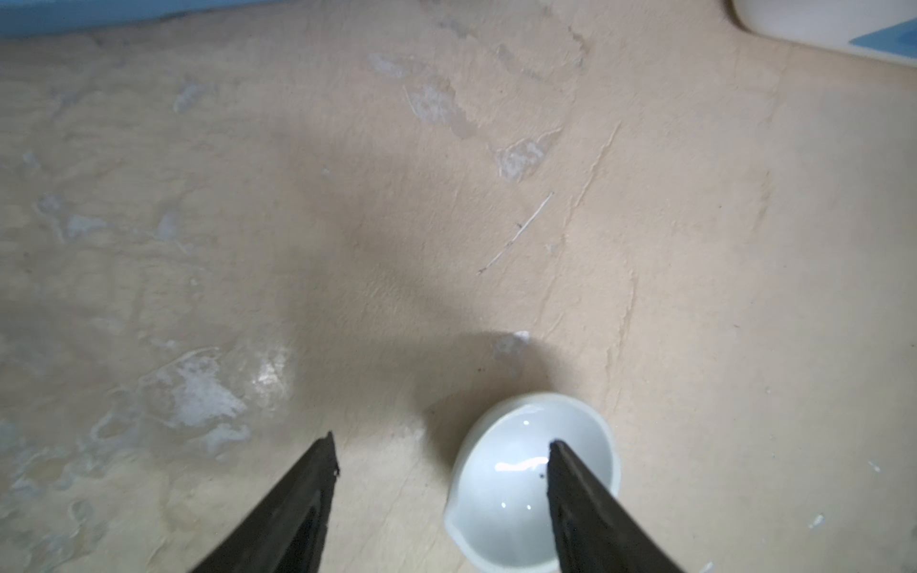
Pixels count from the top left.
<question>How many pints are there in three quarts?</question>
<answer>There are six pints in three quarts.</answer>
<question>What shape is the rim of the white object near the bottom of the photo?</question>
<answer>Round, roughly oval from this angle</answer>
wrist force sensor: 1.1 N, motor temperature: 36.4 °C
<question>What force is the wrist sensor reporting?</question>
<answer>The wrist sensor is reporting a force of 1.1 N.</answer>
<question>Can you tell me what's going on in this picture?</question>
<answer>Two dark gripper fingers reach in over a worn, tan surface, with a smooth white cup-like object between and partly behind them.</answer>
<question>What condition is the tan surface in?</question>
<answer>Worn, scratched and patchy</answer>
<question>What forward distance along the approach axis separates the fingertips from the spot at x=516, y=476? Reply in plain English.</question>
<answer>Moving straight along its axis, the tool tip reaches the level of the spot at x=516, y=476 after 1.6 cm.</answer>
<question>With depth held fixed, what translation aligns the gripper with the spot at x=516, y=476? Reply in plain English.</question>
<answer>To aim the arm at the spot at x=516, y=476, jog it 3.0 cm to the right and 3.2 cm down.</answer>
